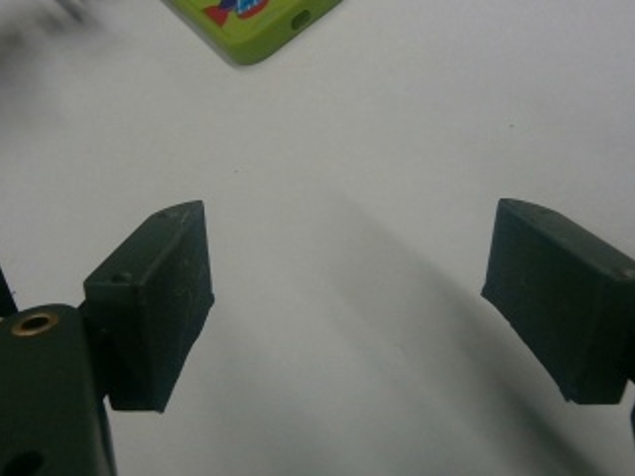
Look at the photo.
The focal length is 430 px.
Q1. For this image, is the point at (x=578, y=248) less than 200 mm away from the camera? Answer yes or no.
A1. Yes

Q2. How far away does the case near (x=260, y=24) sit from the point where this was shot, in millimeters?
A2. 216 mm

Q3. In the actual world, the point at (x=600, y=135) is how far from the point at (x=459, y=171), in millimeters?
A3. 45 mm

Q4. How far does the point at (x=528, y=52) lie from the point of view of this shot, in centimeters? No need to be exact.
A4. 17 cm

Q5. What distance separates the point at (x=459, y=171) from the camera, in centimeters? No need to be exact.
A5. 15 cm

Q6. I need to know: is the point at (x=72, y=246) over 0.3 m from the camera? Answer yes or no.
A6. No

